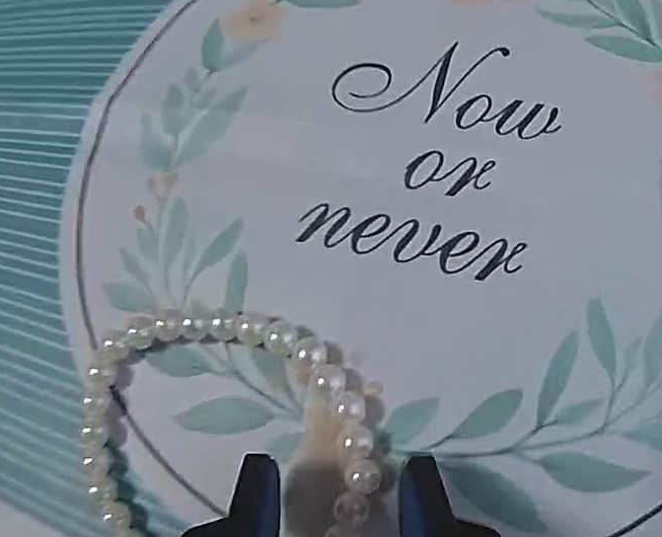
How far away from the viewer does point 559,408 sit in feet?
0.408

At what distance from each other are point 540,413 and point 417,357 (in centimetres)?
3.0

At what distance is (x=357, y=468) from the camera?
129mm

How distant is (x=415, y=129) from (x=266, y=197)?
0.041 metres

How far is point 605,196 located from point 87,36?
170 millimetres

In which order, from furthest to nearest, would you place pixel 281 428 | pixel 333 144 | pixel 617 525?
pixel 333 144, pixel 281 428, pixel 617 525

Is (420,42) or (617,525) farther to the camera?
(420,42)

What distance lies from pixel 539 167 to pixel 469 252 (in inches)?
1.10

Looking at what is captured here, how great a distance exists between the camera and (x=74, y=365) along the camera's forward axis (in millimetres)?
152

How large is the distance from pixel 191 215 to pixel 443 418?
82mm

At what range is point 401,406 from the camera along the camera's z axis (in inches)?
5.19

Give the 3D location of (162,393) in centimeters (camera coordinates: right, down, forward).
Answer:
(-4.1, 3.0, 14.5)

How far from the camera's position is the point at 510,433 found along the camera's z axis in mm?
125

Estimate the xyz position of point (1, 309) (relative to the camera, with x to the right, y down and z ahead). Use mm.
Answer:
(-96, 10, 164)

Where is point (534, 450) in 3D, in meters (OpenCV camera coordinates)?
(0.043, 0.038, 0.123)

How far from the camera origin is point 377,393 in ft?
0.439

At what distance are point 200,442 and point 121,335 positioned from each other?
0.035 metres

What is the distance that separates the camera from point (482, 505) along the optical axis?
121 mm

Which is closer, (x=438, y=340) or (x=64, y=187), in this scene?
(x=438, y=340)

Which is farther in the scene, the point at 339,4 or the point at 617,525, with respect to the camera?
the point at 339,4

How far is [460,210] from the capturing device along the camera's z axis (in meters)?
0.143

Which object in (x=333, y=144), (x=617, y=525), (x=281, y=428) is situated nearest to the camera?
(x=617, y=525)

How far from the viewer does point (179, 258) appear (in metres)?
0.155
